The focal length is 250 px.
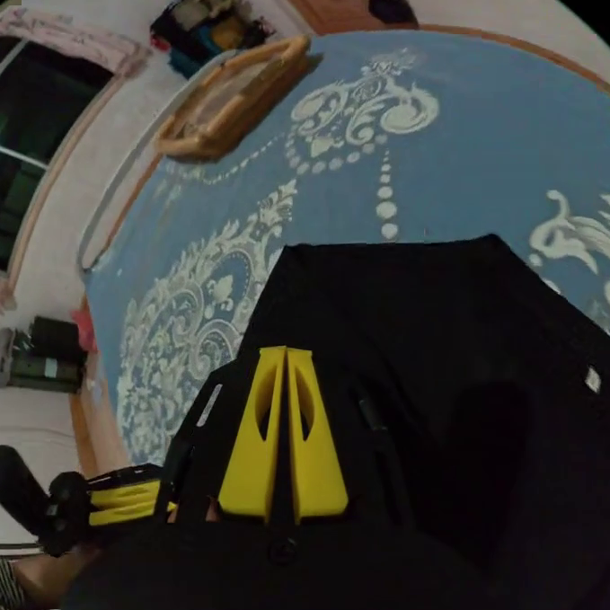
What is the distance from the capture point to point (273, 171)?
0.352m

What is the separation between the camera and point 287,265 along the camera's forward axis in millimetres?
264

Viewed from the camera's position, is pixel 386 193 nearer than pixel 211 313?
Yes

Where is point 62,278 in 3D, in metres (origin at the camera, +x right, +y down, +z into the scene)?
(-2.700, -0.461, 2.060)

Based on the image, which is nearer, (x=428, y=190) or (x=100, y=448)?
(x=428, y=190)

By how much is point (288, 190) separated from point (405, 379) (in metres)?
0.267

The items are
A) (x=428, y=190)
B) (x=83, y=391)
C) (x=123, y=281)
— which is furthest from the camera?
(x=83, y=391)

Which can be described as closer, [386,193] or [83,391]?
[386,193]

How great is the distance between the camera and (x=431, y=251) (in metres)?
0.195

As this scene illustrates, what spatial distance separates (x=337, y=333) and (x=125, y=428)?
42.5 centimetres

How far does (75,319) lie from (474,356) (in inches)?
118.06

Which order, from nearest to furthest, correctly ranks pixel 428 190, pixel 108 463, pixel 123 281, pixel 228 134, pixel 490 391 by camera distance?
pixel 490 391, pixel 428 190, pixel 228 134, pixel 123 281, pixel 108 463

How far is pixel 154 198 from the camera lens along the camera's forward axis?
583 mm

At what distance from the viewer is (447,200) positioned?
213mm

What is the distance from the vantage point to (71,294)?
219.6 centimetres

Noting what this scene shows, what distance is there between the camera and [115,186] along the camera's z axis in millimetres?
637

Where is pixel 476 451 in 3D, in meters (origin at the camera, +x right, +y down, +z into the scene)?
(0.123, 0.093, 0.133)

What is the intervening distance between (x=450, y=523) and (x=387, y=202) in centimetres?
28.3

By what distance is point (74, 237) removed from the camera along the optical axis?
199.6 centimetres

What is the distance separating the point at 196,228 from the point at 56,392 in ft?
11.065

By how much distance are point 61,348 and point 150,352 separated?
3.035m

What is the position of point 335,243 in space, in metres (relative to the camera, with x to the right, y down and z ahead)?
(0.031, -0.063, 0.257)

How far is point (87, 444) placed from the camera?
1.715m
